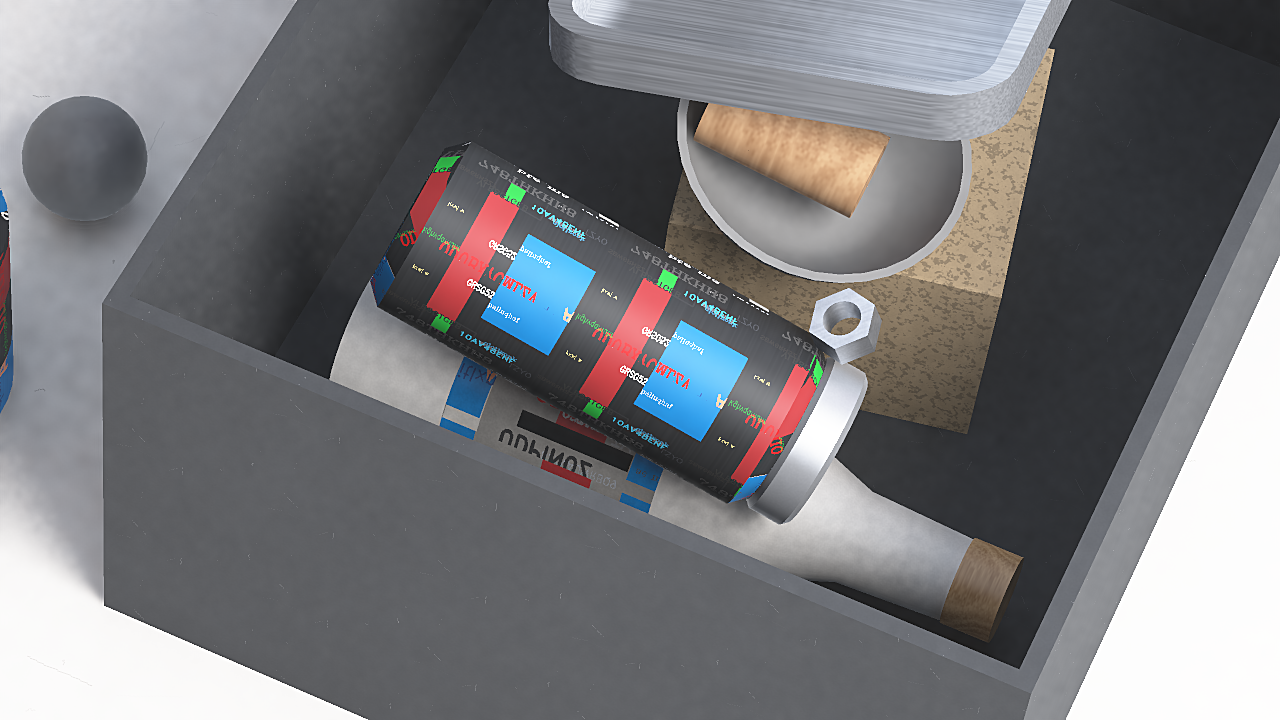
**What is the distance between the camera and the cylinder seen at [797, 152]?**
About 156 cm

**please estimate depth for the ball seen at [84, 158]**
About 165 cm

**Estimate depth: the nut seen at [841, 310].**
About 153 cm

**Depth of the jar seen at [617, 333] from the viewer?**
About 151 cm

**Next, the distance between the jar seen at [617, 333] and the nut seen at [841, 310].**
About 7 cm

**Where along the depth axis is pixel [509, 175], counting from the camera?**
About 152 cm

